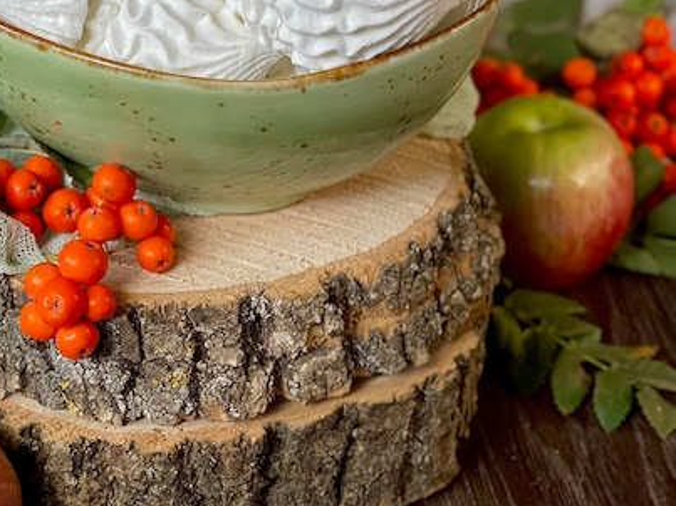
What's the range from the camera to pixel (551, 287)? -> Looks like 97.3 cm.
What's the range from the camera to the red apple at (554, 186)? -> Looks like 94.4 cm.
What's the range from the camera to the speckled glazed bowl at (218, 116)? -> Looks like 74.4 cm.
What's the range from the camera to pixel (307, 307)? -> Looks like 77.1 cm.
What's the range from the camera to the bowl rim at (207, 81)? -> Looks like 73.6 cm.
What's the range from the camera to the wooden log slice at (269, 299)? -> Looks like 76.8 cm.
